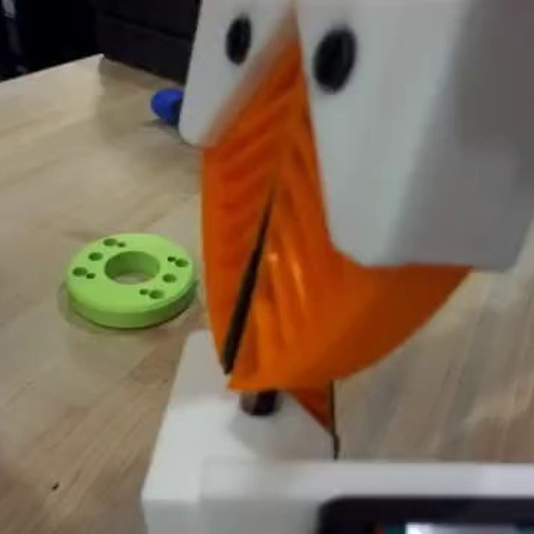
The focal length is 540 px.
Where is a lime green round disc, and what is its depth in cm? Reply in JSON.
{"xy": [131, 272], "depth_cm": 41.2}
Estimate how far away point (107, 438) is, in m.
0.303
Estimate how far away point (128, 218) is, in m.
0.469
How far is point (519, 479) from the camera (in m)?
0.081
